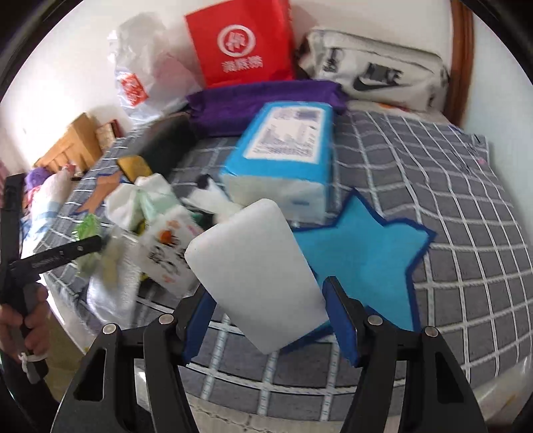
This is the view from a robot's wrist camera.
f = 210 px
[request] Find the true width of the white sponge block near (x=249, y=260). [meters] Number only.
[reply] 0.048
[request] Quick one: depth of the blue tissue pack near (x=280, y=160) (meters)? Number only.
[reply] 0.166
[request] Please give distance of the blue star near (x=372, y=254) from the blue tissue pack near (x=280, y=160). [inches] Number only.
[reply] 4.4
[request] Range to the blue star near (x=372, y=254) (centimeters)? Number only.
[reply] 15.9
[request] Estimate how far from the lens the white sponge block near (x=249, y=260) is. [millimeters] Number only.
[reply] 92
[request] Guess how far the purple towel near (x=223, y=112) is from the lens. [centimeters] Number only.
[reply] 37.7
